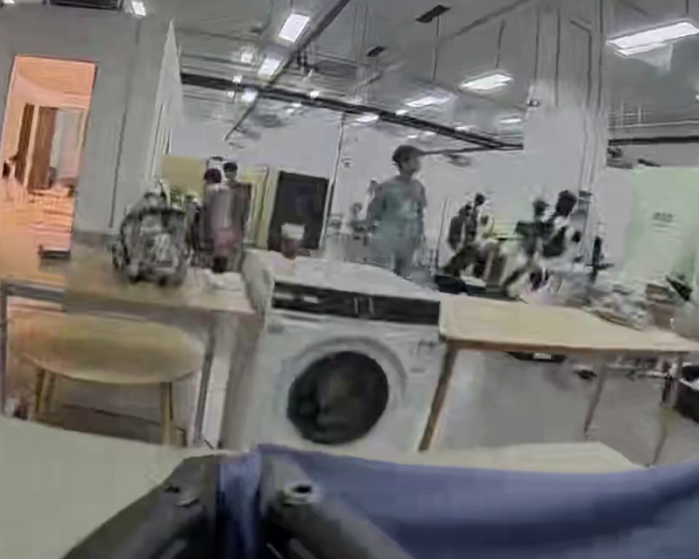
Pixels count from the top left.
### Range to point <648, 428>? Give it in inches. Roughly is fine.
Maybe 126 inches.

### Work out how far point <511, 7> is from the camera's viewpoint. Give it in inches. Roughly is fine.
Looks like 257 inches.

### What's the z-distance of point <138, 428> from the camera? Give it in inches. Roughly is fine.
Around 77 inches.

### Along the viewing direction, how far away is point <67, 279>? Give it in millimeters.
Around 1365 millimeters.

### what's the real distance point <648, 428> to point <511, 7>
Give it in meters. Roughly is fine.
approx 6.00 meters

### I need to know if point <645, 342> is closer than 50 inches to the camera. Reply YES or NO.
NO

